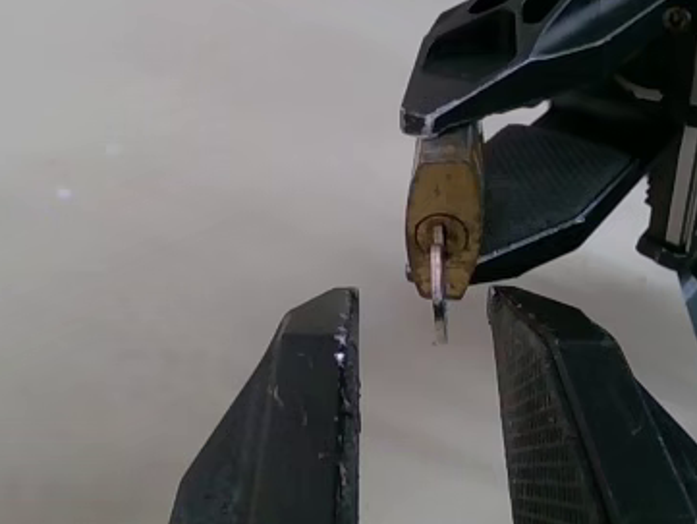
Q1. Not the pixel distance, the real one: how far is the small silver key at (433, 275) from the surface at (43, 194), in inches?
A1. approximately 7.3 inches

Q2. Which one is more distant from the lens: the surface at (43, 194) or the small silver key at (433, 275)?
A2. the surface at (43, 194)

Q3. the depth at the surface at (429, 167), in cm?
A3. approximately 10.2 centimeters

